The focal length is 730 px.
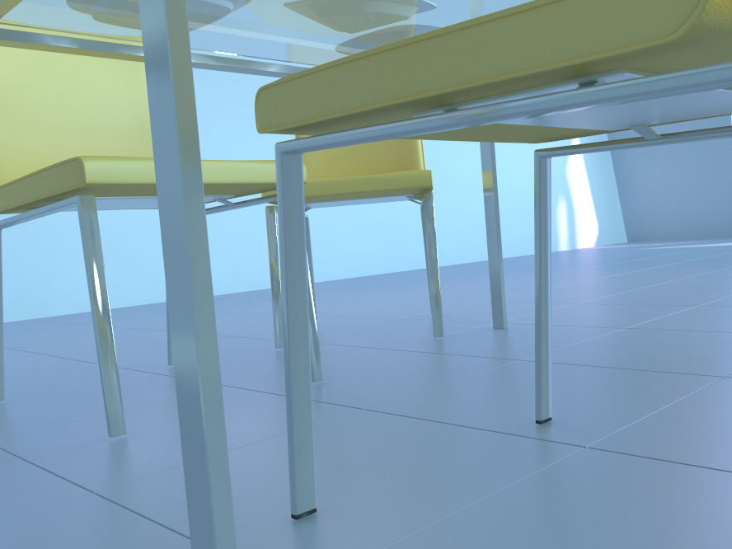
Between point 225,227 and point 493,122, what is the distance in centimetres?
340

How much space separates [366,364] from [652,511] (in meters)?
0.83

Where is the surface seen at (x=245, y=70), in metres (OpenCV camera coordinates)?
(-0.20, -0.34, 1.24)

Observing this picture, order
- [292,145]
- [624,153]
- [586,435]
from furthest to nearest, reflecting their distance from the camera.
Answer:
1. [624,153]
2. [586,435]
3. [292,145]

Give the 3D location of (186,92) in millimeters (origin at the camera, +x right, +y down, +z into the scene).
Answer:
(-109, -110, 446)

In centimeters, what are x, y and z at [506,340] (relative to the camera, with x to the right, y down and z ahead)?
(30, 14, 154)

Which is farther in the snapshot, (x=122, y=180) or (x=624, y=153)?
(x=624, y=153)

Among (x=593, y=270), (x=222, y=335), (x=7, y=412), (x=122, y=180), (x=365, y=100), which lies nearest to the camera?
(x=365, y=100)

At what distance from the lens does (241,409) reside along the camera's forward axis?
110 centimetres

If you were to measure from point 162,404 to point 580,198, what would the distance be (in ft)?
16.9

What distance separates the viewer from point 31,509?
74cm

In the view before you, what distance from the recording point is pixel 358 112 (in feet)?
1.75

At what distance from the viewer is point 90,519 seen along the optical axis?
0.70 meters

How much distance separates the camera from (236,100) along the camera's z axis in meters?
3.82

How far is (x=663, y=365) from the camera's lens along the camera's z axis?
116 cm

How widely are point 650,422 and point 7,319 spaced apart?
2912 millimetres

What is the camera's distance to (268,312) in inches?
102

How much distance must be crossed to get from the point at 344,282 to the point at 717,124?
11.6ft

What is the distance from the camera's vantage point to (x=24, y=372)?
1.66 m

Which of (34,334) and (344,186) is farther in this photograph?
(34,334)

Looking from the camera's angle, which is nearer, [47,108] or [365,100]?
[365,100]

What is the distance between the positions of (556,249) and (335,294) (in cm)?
294

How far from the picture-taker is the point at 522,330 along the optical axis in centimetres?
165
